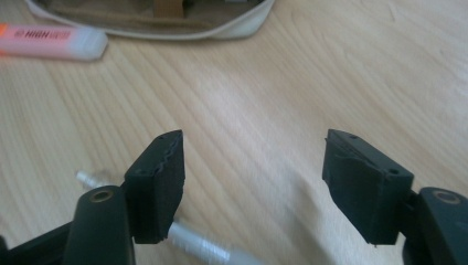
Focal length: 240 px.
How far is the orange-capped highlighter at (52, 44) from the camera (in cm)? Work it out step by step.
True size ≈ 2.4 cm
Endpoints: (52, 57), (54, 26)
Apparent size = √((54 − 52)² + (57 − 26)²) = 31 px
Distance from the camera = focal length × true size ÷ apparent size = 240 × 2.4 ÷ 31 = 18.6 cm
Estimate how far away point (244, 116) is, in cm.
14.9
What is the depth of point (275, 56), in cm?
16.8
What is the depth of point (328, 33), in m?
0.17
